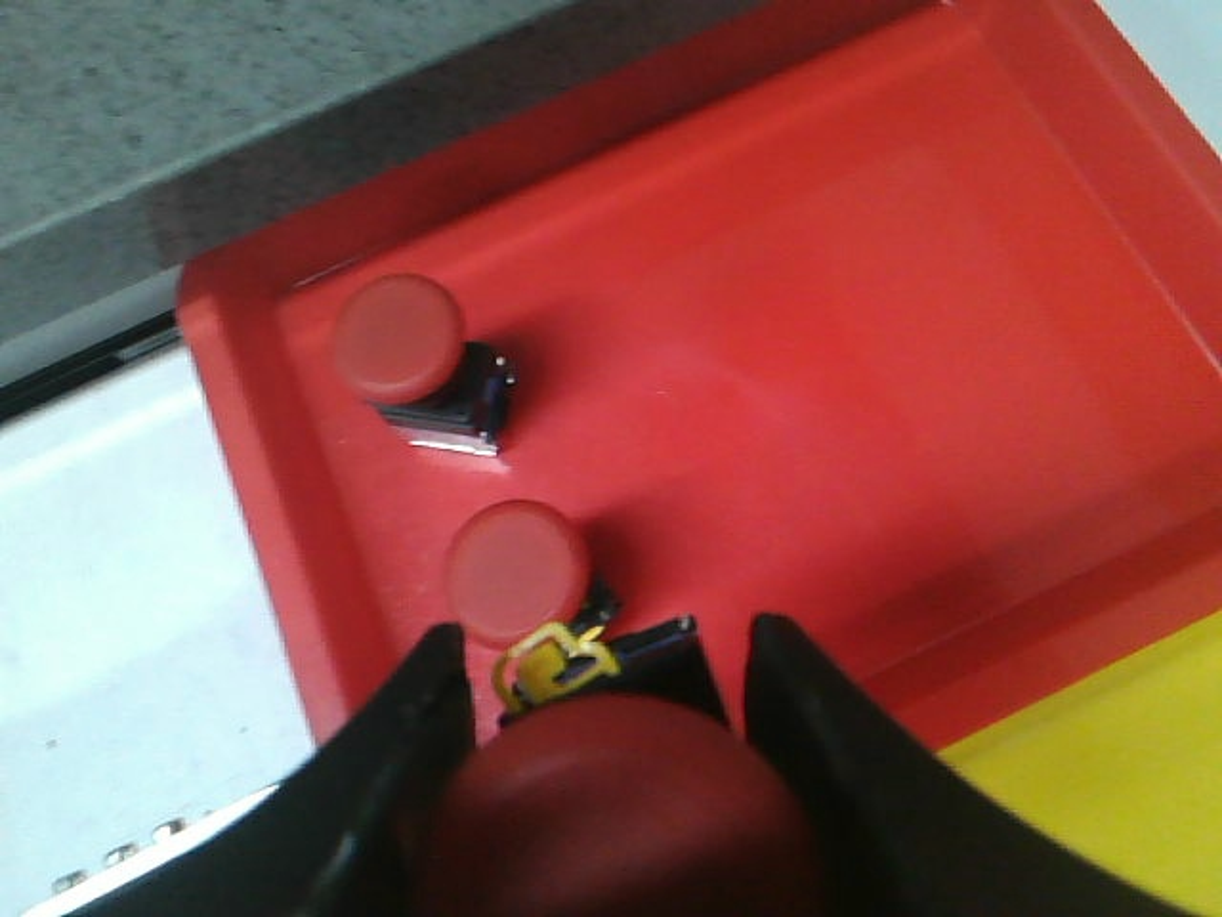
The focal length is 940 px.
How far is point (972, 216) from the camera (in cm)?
33.2
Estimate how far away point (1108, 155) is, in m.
0.320
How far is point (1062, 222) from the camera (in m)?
0.328
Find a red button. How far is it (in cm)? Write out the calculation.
Pixel: (401, 325)
Opposite edges: (335, 339), (463, 339)
Apparent span = 463 − 335 = 128 px
Real span ≈ 3.6 cm
Distance from the camera = focal length × real span ÷ apparent span = 940 × 3.6 ÷ 128 = 26.4 cm
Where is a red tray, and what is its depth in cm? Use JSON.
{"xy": [860, 339], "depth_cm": 32.3}
